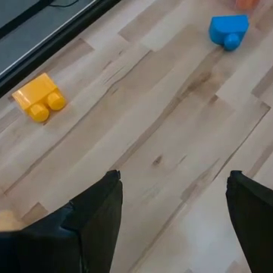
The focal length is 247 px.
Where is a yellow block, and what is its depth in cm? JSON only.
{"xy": [39, 96], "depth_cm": 38.6}
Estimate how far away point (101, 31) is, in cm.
46.8
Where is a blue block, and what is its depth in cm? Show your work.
Pixel: (228, 30)
Endpoints: (208, 33), (246, 33)
Apparent span = 246 - 208 = 38 px
Actual span ≈ 6.5 cm
Depth = focal length * actual span / apparent span = 247 * 6.5 / 38 = 42.2 cm
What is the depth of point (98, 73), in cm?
43.6
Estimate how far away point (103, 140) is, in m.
0.40
